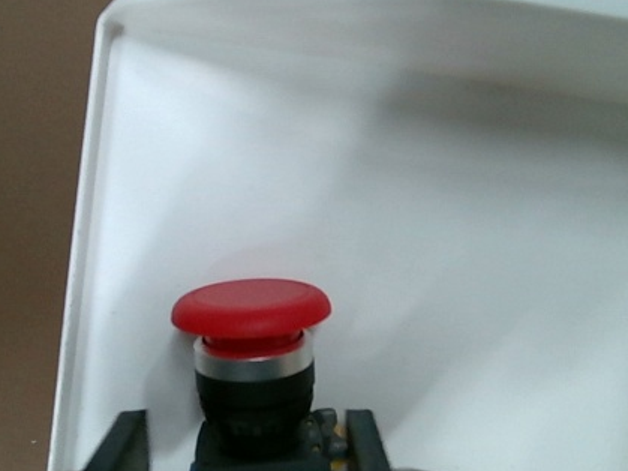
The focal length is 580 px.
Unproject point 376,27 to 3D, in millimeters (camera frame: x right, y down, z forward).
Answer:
(13, -44, 121)

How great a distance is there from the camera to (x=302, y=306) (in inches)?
5.38

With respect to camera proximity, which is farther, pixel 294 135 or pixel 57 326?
pixel 57 326

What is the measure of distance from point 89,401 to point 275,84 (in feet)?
0.319

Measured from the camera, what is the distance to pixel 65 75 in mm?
289

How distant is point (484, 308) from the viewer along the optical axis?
164 mm

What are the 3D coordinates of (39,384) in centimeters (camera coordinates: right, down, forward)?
(-14.6, 8.0, 30.2)

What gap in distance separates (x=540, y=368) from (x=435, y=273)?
4.2 cm

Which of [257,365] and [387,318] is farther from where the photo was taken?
[387,318]

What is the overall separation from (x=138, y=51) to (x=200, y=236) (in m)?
0.049

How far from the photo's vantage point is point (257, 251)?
0.155m

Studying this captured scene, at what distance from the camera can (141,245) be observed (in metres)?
0.150

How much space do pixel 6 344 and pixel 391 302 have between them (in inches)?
9.14

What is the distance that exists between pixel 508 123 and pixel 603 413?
0.292 ft

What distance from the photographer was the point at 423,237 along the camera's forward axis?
6.27 inches

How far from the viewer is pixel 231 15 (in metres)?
0.125

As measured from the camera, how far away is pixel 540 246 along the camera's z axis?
164 mm

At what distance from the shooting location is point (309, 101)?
0.494ft

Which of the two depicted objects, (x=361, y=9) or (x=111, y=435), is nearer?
(x=361, y=9)

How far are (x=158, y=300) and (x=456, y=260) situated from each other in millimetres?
81

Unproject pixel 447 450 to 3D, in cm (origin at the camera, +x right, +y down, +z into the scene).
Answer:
(3.8, 6.1, 16.8)

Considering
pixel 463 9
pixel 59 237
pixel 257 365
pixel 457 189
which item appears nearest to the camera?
pixel 463 9

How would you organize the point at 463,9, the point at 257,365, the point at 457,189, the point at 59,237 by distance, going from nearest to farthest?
the point at 463,9
the point at 257,365
the point at 457,189
the point at 59,237
